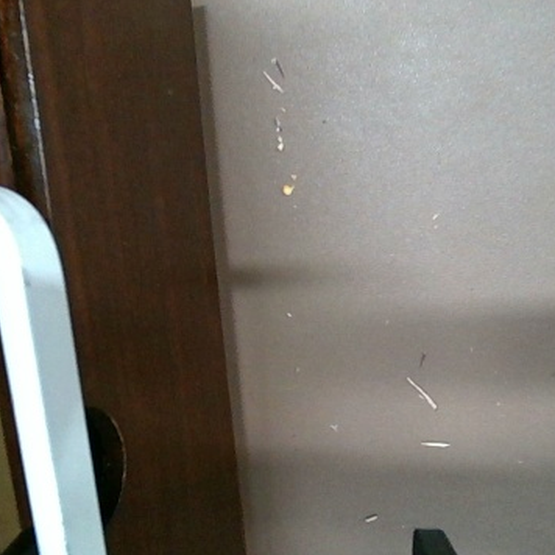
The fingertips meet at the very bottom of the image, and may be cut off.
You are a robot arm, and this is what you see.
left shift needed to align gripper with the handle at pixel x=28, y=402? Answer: yes
